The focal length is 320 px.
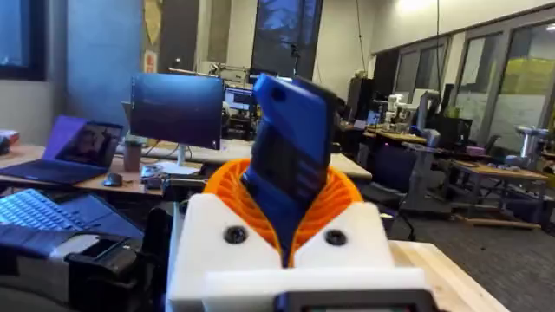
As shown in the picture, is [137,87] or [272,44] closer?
[137,87]

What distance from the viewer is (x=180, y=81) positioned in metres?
1.701

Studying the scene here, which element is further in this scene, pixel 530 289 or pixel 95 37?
pixel 95 37

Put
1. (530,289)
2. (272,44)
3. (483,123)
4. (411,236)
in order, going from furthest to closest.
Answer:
(272,44), (483,123), (411,236), (530,289)

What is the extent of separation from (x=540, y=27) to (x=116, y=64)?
17.057 ft

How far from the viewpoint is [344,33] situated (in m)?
6.242

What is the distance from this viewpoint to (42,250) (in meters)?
0.342

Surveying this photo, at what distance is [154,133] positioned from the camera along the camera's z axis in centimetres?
181.2

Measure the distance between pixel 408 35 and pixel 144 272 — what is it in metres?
6.321

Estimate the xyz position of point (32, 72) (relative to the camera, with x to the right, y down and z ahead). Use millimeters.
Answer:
(-2215, -707, 2823)

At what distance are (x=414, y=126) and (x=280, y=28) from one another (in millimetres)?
3338

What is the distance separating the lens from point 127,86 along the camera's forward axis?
10.149 feet

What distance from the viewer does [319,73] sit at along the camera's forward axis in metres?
6.267

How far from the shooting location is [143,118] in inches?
72.10

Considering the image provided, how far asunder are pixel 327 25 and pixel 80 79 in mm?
4575

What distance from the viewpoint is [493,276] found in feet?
8.121

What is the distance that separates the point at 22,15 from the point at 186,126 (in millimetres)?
2353

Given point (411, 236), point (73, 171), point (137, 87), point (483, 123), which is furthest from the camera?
point (483, 123)

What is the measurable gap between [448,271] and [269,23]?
5.912 meters

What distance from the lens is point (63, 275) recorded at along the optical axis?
13.07 inches

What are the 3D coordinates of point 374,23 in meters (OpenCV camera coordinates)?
(1.859, -2.556, 6.335)

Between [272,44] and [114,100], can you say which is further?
[272,44]

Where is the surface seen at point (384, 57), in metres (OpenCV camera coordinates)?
(1.986, -1.806, 6.089)
